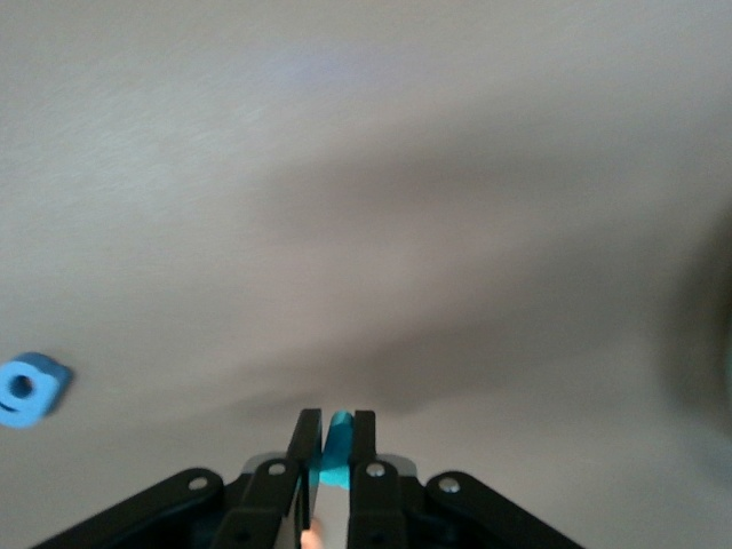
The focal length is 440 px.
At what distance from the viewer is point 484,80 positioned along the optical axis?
16.6cm

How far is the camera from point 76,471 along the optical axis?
206mm

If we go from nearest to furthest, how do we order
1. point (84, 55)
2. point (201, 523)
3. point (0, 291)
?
point (201, 523)
point (84, 55)
point (0, 291)

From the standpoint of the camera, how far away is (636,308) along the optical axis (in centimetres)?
19.3

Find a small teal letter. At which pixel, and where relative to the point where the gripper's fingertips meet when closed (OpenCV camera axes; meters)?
(340,440), offset (0.001, -0.004, -0.015)

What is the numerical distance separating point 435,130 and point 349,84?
37mm

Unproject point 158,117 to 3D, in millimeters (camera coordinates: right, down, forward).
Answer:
(-80, -60, 166)

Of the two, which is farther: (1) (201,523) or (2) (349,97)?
(2) (349,97)

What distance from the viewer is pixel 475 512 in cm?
9.9

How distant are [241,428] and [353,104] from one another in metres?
0.149

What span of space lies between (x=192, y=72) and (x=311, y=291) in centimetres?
9.4

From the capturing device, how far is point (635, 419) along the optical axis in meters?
0.208

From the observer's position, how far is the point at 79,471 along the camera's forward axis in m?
0.206

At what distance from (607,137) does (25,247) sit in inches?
9.35

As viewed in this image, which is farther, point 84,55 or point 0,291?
point 0,291

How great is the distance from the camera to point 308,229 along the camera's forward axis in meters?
0.179

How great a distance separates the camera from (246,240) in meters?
0.180

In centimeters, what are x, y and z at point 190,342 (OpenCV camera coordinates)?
(-7.7, 2.9, 19.1)
